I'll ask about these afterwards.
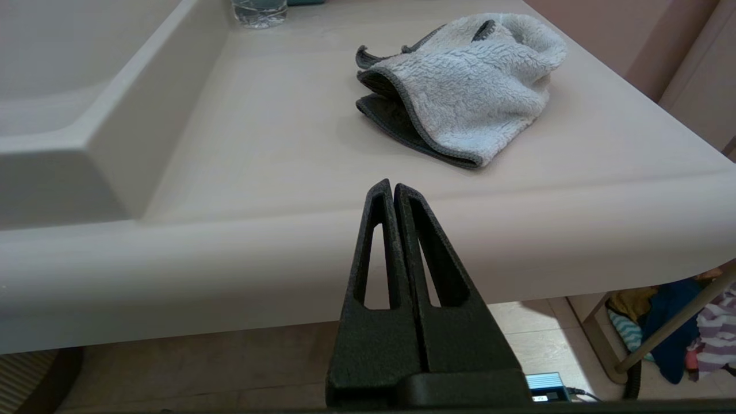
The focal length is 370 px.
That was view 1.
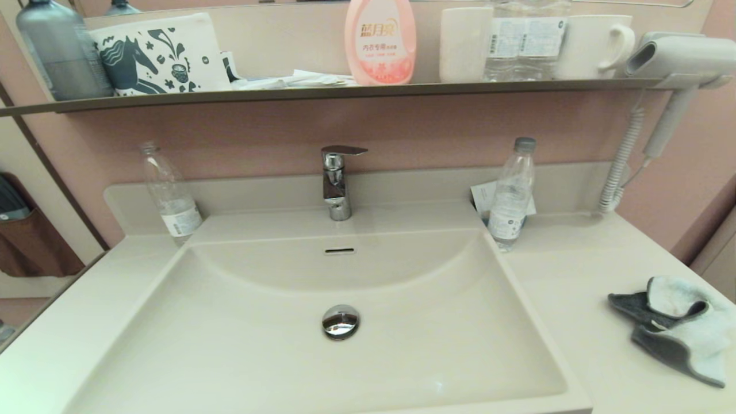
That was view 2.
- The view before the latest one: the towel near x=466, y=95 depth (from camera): 24cm
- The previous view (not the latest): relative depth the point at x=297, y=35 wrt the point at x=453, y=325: 35cm
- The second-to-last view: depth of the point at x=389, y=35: 42cm
